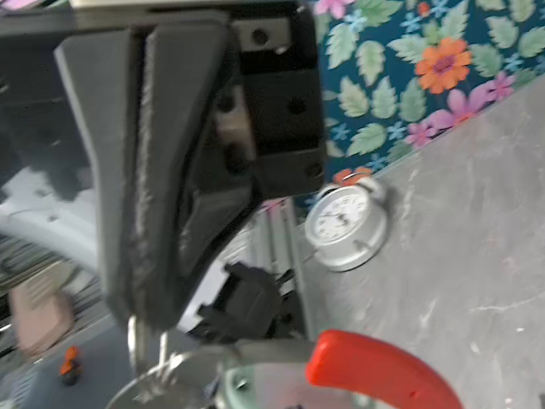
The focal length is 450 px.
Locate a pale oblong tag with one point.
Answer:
(301, 400)

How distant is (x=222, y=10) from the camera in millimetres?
164

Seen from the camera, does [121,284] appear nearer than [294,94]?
Yes

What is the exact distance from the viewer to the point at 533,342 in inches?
15.96

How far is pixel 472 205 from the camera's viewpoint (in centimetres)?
56.8

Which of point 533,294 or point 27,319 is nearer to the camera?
point 533,294

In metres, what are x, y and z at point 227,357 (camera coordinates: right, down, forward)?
(-0.010, 0.039, 0.138)

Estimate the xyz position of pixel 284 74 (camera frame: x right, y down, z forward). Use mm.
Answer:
(6, -45, 170)

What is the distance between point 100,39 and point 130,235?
0.058 m

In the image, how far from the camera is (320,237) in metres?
0.645

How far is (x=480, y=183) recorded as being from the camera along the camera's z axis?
58.6 cm

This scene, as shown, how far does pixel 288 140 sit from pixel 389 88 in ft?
2.030

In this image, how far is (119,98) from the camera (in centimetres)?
13.9

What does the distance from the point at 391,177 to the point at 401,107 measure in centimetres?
13.8

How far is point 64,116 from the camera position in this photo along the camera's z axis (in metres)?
0.165

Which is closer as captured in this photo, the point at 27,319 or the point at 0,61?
the point at 0,61

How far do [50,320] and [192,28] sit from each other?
87.8 cm

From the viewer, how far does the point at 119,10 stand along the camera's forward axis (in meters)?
0.159
